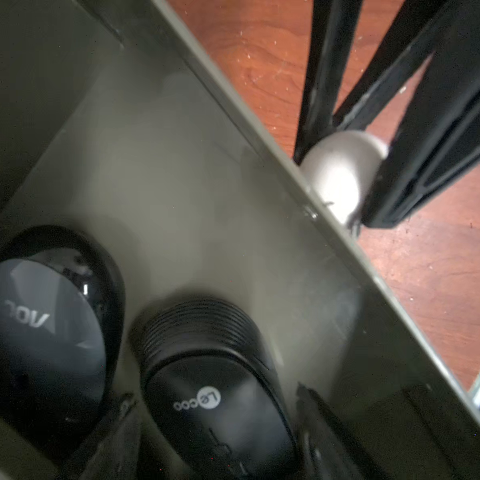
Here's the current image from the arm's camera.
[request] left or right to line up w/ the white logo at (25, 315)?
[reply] left
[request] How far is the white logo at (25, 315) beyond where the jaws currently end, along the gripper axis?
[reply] 19 millimeters
